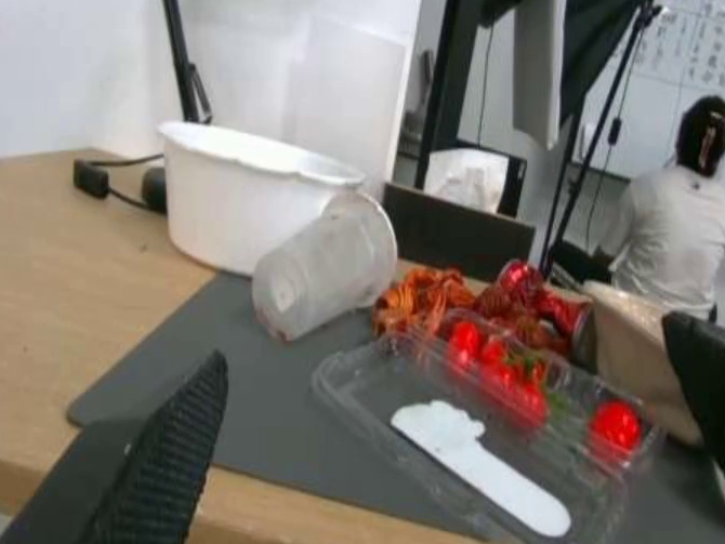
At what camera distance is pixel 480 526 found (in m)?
0.265

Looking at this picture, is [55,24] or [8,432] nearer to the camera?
[8,432]

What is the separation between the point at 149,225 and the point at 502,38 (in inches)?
88.36

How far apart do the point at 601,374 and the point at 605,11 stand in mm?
1065

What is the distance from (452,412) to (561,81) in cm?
111.1

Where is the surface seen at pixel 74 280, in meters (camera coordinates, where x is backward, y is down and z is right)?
(-0.424, 0.006, -0.224)

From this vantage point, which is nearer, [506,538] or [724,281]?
[506,538]

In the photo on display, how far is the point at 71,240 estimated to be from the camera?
49.8cm

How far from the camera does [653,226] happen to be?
1.981 m

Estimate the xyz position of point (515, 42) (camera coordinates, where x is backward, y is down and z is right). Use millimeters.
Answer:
(-1482, -487, 439)

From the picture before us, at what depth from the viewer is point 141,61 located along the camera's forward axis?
0.840 meters

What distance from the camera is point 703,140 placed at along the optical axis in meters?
1.929

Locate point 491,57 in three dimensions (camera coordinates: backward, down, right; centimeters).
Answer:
(-257.6, -78.7, 64.5)

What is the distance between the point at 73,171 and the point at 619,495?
2.300 ft

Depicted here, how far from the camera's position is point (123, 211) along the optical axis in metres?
0.618

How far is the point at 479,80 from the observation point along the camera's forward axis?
8.506ft

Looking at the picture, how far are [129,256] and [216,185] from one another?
95 mm

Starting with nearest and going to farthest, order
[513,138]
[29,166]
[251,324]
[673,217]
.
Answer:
[251,324] < [29,166] < [673,217] < [513,138]

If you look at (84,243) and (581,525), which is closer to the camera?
(581,525)

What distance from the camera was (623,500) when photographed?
0.287 meters

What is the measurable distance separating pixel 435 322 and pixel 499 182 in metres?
0.363

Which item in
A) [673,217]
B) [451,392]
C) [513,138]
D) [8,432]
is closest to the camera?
[8,432]

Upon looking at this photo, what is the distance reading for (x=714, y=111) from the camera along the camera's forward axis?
1.919 meters
